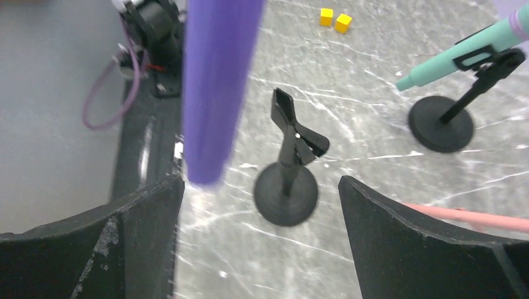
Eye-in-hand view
| end effector to the clip stand @ (285, 188) axial | 14.4 cm. |
| the clip stand @ (285, 188) left/right from fingers | 3.0 cm right. |
